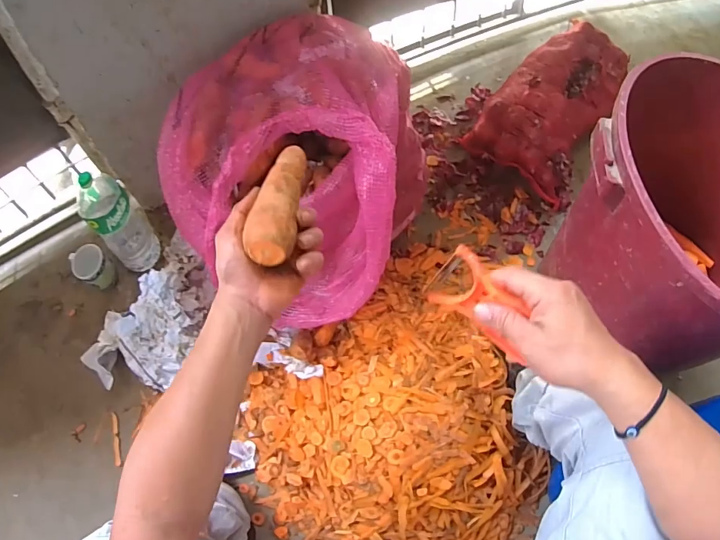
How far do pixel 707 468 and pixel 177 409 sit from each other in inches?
17.25

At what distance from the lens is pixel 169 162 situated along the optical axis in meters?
0.694

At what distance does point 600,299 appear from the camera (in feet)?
2.012

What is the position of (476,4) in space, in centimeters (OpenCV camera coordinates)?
(31.7, -72.3, 112.0)

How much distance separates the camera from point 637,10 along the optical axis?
1367 millimetres

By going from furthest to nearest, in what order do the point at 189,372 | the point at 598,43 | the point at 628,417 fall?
the point at 598,43 → the point at 189,372 → the point at 628,417

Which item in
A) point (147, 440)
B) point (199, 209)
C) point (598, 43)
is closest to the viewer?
point (147, 440)

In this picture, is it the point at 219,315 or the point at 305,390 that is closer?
the point at 219,315

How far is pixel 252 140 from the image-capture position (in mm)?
623

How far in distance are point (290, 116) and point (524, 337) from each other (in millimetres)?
435

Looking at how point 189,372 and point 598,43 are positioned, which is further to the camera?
point 598,43

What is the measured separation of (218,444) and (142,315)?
0.611 m

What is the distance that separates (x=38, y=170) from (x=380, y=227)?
1004 millimetres

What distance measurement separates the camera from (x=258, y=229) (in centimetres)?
42.4

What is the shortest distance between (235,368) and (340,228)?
14.86 inches

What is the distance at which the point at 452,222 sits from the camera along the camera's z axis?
3.395 feet

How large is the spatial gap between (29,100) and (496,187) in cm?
105.2

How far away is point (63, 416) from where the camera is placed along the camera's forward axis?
0.880 meters

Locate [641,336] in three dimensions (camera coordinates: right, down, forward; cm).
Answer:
(38.3, 10.3, 56.5)

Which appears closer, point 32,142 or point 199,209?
point 199,209

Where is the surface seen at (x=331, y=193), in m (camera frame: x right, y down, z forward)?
(-0.045, -0.118, 0.734)

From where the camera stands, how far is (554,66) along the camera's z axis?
1.077 meters

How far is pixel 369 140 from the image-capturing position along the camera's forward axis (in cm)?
61.6
